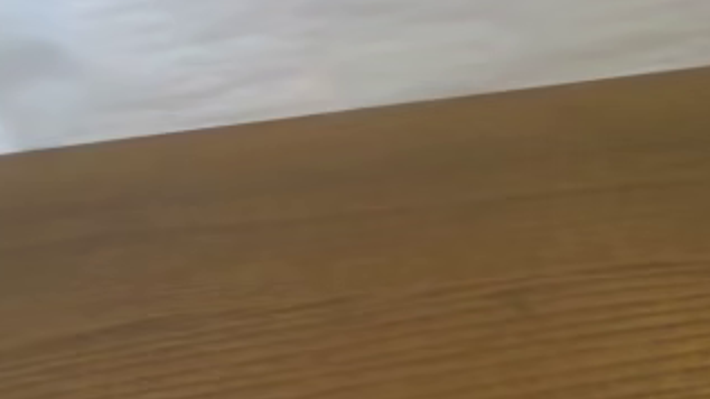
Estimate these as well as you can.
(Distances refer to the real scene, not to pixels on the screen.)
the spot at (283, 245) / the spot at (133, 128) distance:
9 in
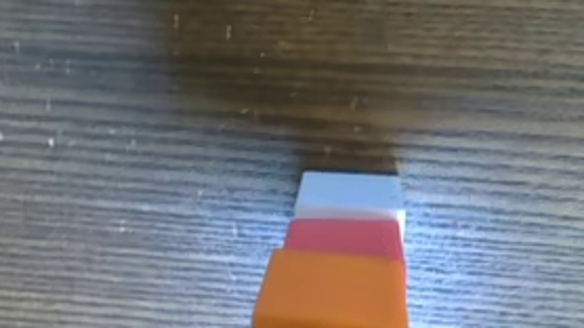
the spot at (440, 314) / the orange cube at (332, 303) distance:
3 in
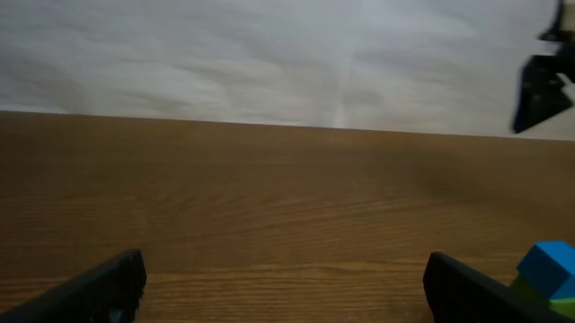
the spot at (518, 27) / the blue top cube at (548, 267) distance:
25 in
